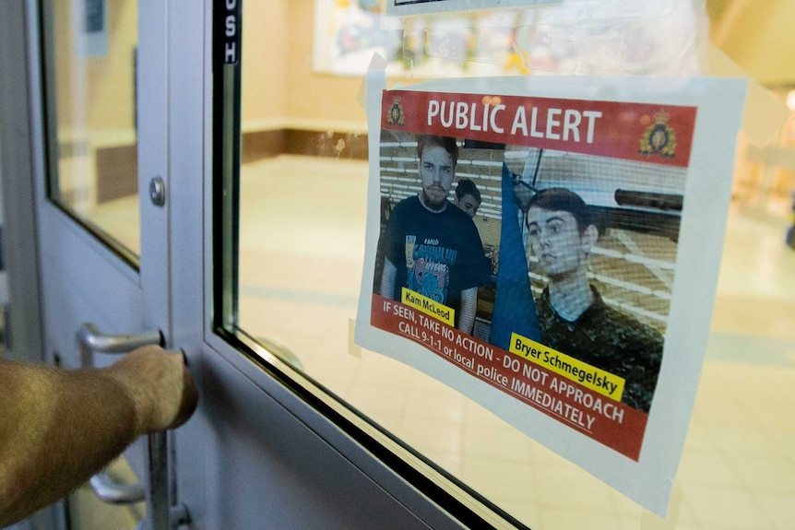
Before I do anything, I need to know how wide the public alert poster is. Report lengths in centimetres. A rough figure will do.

Around 26 cm.

